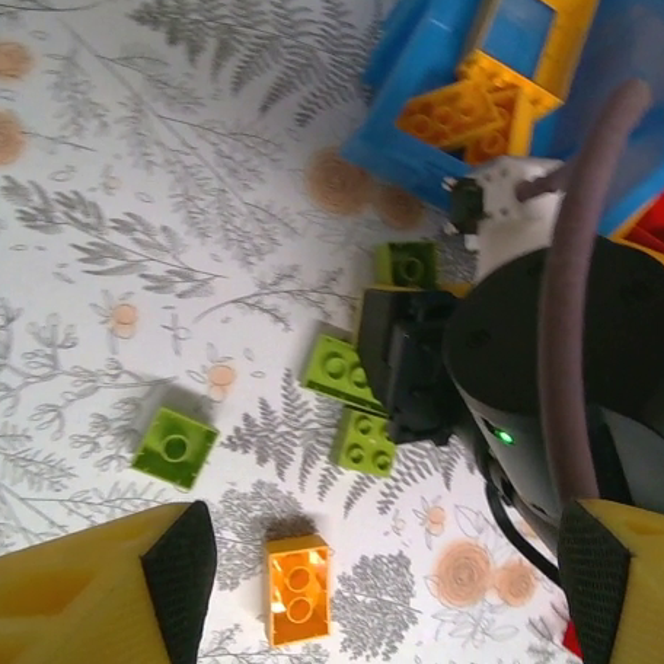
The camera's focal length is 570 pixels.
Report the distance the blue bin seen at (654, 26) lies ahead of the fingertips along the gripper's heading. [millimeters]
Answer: 302 millimetres
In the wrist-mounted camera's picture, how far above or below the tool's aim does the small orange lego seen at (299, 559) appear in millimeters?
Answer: down by 170 millimetres
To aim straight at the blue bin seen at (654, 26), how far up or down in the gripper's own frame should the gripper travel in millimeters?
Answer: up by 83 millimetres
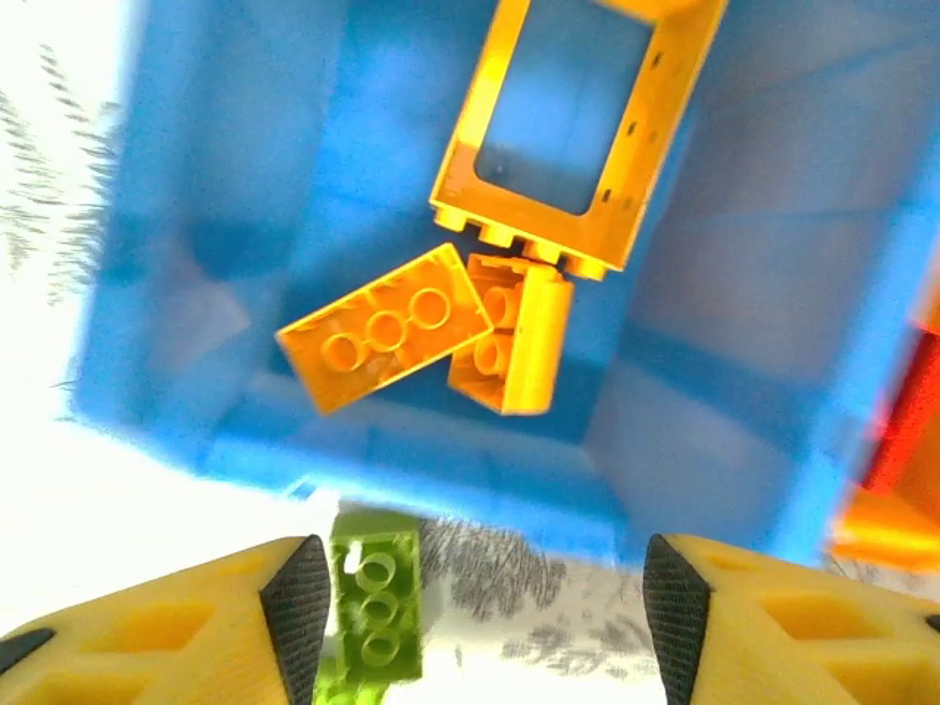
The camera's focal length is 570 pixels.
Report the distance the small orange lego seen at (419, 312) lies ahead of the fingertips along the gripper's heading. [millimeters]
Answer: 106 millimetres
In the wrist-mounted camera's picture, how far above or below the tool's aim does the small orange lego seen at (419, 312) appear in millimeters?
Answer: up by 2 millimetres
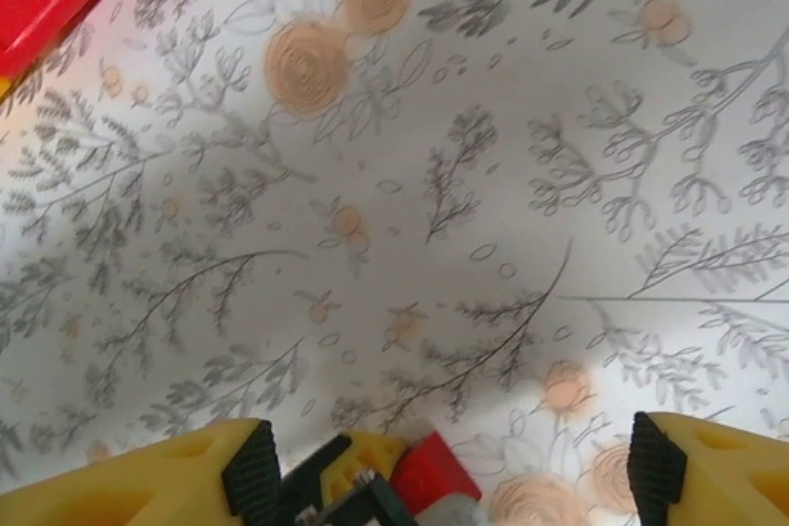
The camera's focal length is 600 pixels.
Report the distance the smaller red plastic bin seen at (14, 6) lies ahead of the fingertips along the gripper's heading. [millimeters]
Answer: 189 millimetres
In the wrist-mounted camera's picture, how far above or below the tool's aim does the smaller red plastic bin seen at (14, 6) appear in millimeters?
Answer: up by 46 millimetres
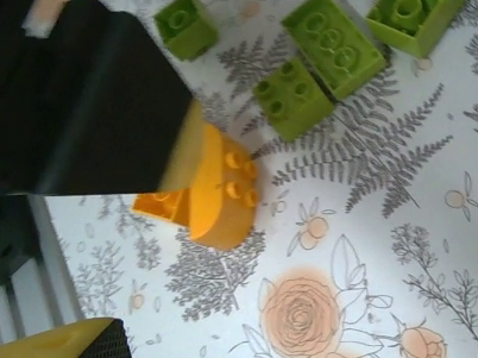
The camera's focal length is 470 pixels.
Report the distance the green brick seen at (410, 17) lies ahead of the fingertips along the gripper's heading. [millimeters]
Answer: 165 millimetres
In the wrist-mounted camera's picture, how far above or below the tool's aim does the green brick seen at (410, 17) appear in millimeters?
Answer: up by 39 millimetres
